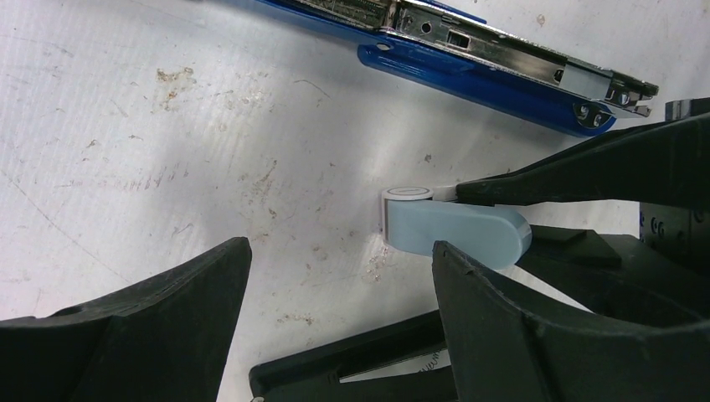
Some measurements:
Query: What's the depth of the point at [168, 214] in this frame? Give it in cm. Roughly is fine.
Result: Around 17 cm.
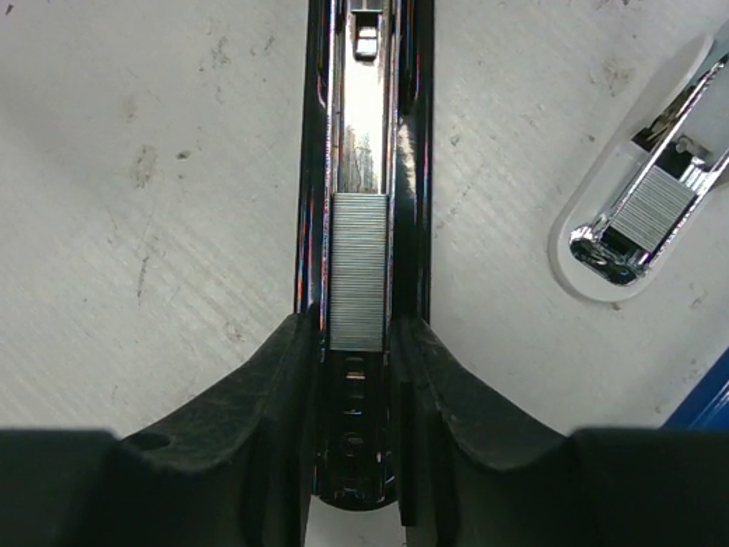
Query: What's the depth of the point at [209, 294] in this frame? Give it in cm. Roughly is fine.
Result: Around 17 cm.
